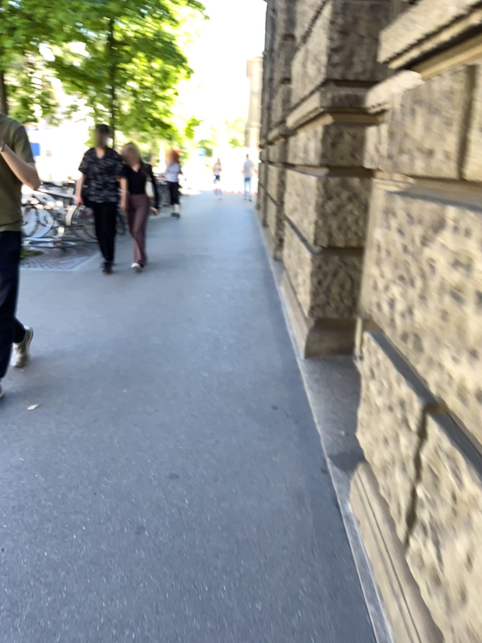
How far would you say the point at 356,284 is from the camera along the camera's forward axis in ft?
11.9

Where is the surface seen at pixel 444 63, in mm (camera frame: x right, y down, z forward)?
(572, -726, 1527)

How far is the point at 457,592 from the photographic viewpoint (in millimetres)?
1163

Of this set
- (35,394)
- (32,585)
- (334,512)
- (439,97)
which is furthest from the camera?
(35,394)

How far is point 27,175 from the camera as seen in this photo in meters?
2.94

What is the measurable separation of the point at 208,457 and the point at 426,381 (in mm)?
1428

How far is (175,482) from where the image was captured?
237 centimetres

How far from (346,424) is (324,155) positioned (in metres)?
1.75

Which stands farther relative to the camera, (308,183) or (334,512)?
(308,183)

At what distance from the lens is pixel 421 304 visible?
143cm

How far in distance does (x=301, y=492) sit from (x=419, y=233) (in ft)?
4.32

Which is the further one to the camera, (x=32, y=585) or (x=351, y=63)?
(x=351, y=63)

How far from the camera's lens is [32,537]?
2.03 meters

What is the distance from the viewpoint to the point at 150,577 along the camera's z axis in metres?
1.83

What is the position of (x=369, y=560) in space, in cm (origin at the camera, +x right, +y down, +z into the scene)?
(44, 83, 185)

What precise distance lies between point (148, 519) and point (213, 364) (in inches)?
66.7

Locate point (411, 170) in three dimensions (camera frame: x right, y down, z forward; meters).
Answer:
(0.48, -0.42, 1.53)

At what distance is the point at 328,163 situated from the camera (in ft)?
11.6

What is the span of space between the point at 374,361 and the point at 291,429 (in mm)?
1069

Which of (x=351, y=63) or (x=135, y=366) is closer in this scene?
(x=351, y=63)

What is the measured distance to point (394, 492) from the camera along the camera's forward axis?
163cm

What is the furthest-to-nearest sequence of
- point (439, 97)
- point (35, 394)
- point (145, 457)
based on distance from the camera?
point (35, 394) > point (145, 457) > point (439, 97)

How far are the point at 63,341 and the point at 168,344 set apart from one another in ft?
2.66
